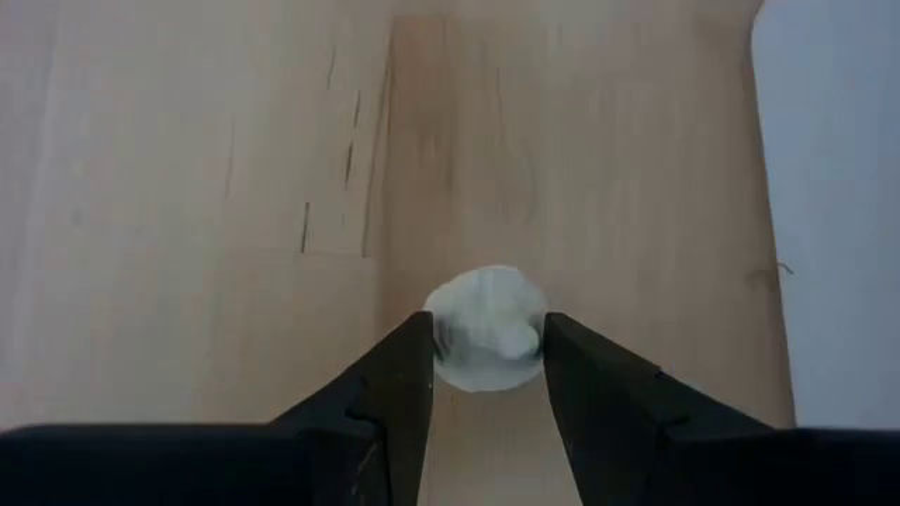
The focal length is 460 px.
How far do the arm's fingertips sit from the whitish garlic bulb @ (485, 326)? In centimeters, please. 0.3
